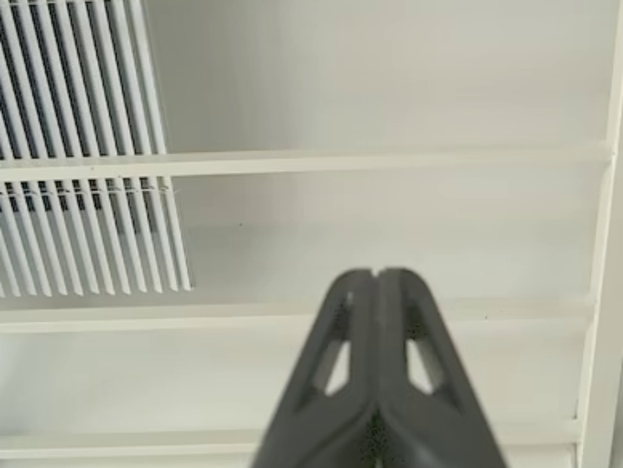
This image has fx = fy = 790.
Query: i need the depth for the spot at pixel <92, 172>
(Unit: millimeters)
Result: 884 millimeters
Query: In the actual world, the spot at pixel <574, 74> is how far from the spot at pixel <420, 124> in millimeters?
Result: 217 millimeters
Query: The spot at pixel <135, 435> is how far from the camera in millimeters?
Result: 1096 millimeters
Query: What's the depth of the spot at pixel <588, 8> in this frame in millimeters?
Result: 1002 millimeters
